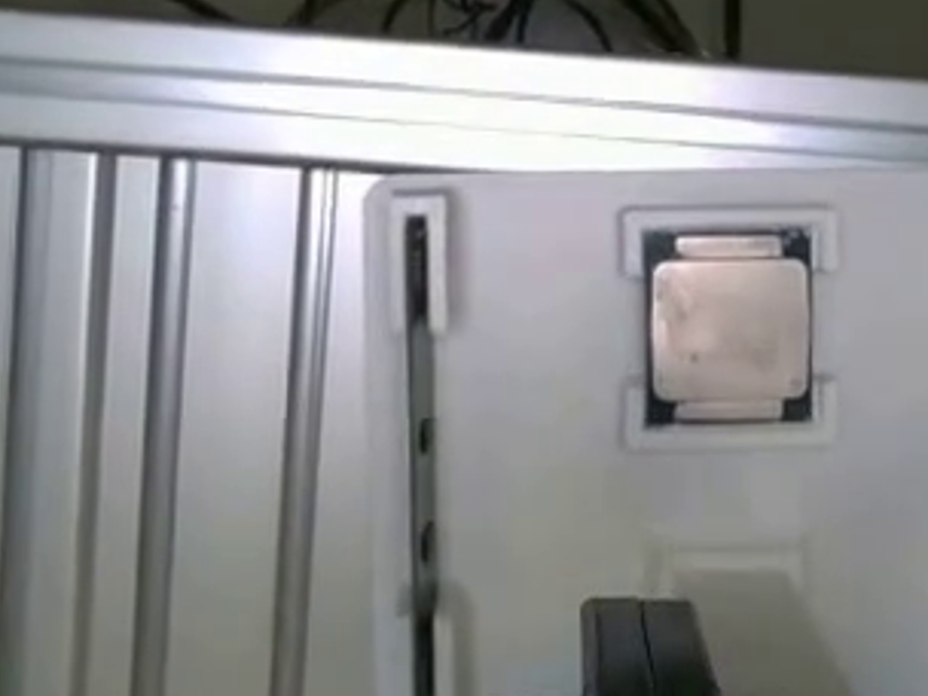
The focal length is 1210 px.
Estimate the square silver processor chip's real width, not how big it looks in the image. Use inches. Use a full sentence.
Width-wise, the square silver processor chip comes in at 1.7 inches.
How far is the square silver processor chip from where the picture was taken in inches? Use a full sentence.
From the viewpoint of this photo, the square silver processor chip is 12.5 inches away.
